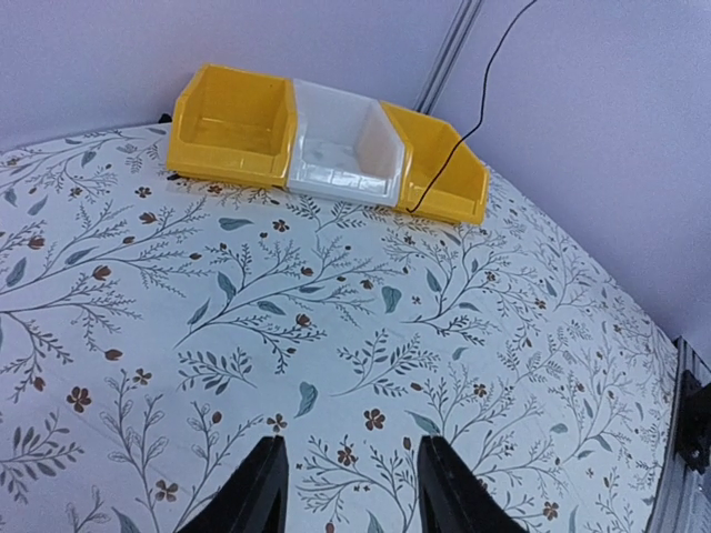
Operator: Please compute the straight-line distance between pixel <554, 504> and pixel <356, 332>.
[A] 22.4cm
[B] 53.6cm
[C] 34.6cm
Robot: A
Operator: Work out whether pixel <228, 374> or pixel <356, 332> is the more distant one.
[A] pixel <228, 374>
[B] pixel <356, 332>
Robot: B
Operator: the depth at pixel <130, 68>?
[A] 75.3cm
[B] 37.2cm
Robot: B
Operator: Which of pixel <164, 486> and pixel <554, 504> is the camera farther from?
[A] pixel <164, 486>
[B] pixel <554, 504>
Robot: B
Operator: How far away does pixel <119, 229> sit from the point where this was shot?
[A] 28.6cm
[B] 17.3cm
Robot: A
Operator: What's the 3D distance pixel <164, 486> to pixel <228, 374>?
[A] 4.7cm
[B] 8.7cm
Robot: B
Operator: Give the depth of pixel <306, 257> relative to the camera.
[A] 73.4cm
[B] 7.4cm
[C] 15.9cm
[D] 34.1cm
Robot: D
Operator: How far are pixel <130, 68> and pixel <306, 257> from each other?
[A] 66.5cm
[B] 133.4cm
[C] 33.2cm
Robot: C
